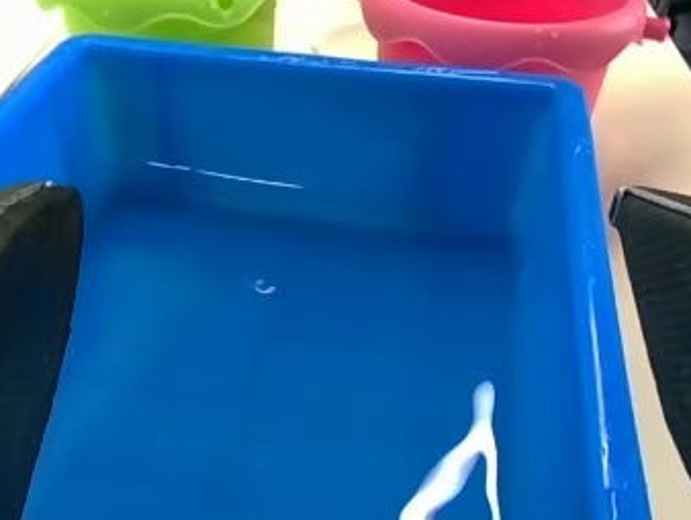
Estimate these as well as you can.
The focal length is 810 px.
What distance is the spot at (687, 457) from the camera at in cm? 9.0 cm.
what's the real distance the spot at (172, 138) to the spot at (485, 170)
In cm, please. Approximately 12.0 cm.
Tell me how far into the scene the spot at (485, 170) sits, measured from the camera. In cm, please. 29.2 cm or so.
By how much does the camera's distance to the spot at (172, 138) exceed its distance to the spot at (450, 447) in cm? It's 8.2 cm farther away.
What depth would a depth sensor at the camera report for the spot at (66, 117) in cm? The depth is 28.7 cm.
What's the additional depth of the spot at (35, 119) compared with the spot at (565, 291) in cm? My estimate is 7.3 cm.
